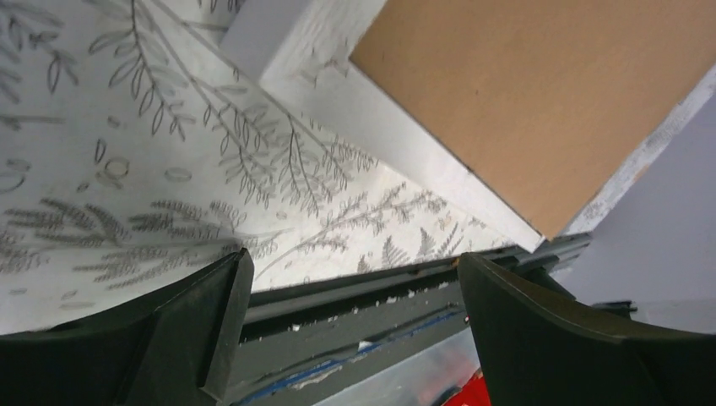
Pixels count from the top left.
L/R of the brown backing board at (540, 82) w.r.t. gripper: right
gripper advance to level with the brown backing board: 59 millimetres
